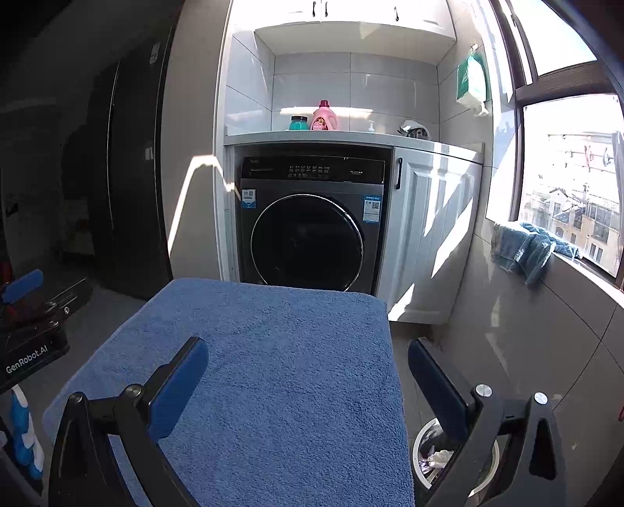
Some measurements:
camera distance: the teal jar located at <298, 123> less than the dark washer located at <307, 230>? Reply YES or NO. NO
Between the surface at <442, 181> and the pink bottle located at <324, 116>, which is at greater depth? The pink bottle located at <324, 116>
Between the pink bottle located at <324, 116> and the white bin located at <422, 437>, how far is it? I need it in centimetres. 157.0 cm
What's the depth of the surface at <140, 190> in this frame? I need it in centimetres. 102.3 cm
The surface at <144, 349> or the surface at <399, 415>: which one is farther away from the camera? The surface at <144, 349>
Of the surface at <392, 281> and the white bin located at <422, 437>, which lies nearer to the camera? The white bin located at <422, 437>
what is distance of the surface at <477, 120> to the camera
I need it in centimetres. 70.8 cm
